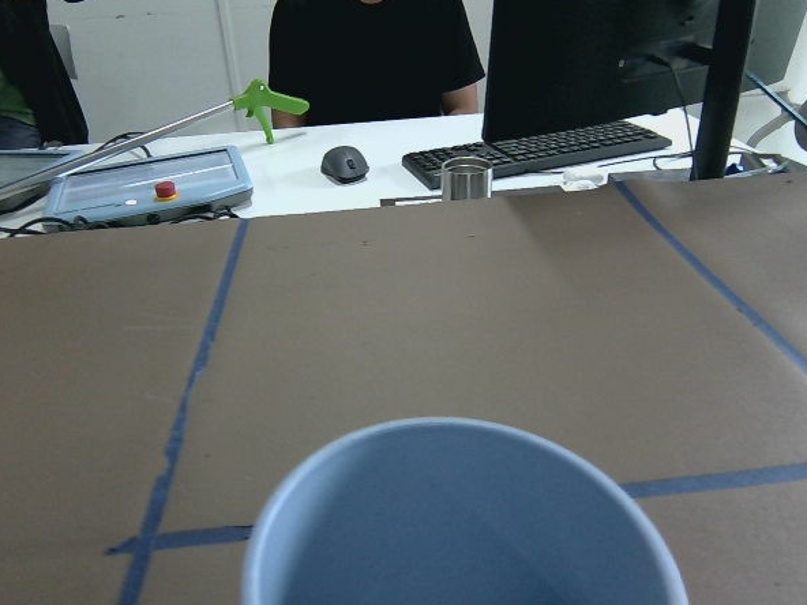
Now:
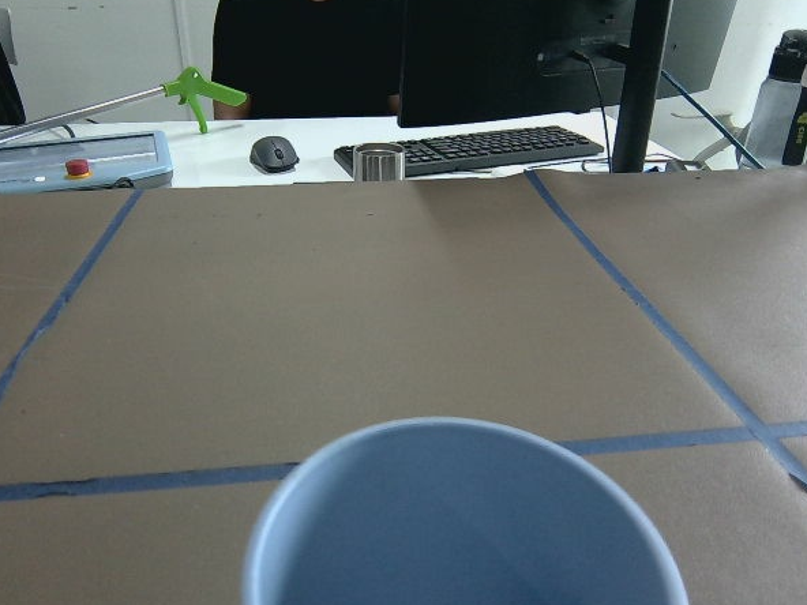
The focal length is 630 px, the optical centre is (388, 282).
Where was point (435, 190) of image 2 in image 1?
[529, 206]
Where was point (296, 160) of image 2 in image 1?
[367, 168]
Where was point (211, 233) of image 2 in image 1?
[325, 263]
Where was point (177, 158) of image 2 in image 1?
[252, 173]
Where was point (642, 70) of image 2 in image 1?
[727, 73]
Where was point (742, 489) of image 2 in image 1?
out of view
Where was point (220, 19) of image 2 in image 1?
[274, 28]
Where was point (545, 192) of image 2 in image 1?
[640, 206]
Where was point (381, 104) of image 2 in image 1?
[434, 102]
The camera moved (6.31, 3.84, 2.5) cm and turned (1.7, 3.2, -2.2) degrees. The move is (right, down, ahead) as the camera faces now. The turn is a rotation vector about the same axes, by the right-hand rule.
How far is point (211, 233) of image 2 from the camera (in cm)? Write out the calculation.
Match in image 1: (325, 263)
Lens distortion: small
With the camera's turn undone = (325, 263) rotated by (-1.7, -3.2, 2.2) degrees = (290, 279)
Disparity in x = 290 - 211 = 79 px
Pixels from centre = 290 - 388 = -98 px
Depth = (focal length × move right - pixels from centre × move ahead) / disparity = (630 × 6.31 - (-98) × 2.5) / 79 = (3975.3 - (-245)) / 79 = 4220.3 / 79 = 53.4 cm
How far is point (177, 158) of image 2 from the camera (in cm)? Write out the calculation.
Match in image 1: (252, 173)
Lens distortion: small
With the camera's turn undone = (252, 173) rotated by (-1.7, -3.2, 2.2) degrees = (219, 185)
Disparity in x = 219 - 177 = 42 px
Pixels from centre = 219 - 388 = -169 px
Depth = (focal length × move right - pixels from centre × move ahead) / disparity = (630 × 6.31 - (-169) × 2.5) / 42 = (3975.3 - (-422.5)) / 42 = 4397.8 / 42 = 104.7 cm
